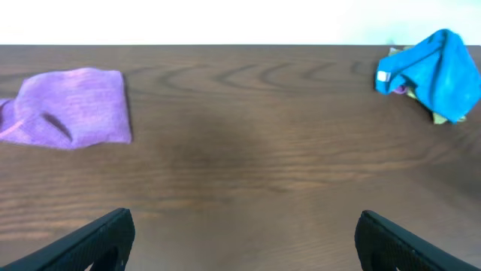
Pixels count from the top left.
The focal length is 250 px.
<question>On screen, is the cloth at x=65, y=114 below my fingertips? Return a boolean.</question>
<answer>false</answer>
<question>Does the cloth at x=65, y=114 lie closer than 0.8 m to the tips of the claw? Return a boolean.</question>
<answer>true</answer>
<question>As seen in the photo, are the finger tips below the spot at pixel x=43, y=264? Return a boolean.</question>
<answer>false</answer>
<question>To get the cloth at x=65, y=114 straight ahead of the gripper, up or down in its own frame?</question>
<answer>down</answer>
